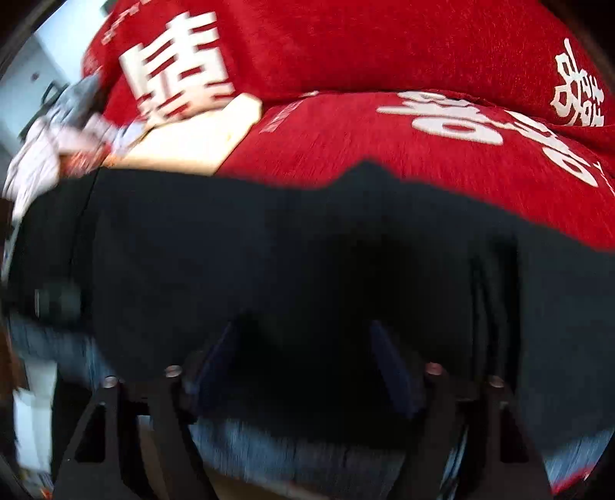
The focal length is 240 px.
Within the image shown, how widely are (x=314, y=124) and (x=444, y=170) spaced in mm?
186

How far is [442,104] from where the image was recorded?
254mm

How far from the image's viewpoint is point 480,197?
14.9cm

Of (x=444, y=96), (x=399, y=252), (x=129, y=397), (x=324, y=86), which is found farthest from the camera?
(x=324, y=86)

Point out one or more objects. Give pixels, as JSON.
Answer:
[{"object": "black pants", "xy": [308, 246]}]

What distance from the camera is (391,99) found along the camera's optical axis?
0.951 ft

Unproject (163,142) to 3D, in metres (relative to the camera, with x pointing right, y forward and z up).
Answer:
(-0.303, 0.409, 0.263)

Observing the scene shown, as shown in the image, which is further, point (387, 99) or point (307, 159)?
point (387, 99)

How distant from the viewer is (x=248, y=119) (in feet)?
1.200

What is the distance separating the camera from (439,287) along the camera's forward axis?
0.380 ft

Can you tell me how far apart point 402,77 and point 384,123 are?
0.152 m

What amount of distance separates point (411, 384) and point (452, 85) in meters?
0.431

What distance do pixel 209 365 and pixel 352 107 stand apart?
359 mm

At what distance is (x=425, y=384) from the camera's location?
0.066 meters

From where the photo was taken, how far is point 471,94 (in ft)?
0.793

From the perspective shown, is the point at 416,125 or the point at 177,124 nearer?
the point at 416,125

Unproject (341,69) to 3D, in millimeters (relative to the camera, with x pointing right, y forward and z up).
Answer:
(68, 299, 327)

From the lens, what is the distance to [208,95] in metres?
0.408
